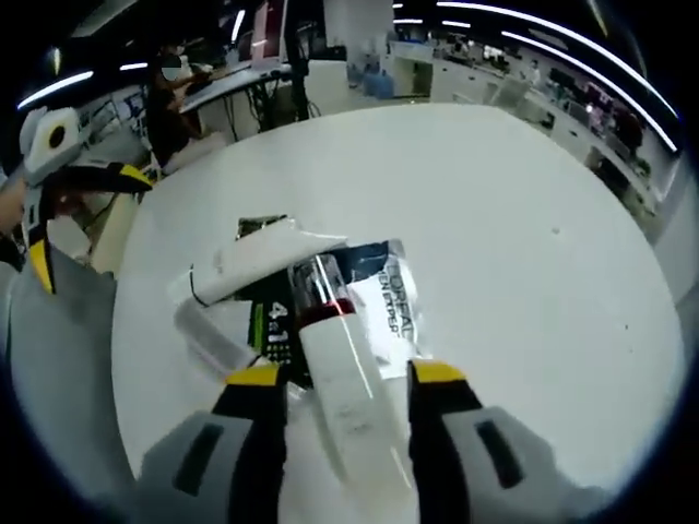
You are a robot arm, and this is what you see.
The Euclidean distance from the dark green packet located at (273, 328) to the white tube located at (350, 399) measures 8.8 cm.
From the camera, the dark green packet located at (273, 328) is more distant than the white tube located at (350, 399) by 6.1 cm.
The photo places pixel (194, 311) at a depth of 14.5 cm.
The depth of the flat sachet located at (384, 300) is 17.7 cm.
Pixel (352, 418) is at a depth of 10.2 cm.
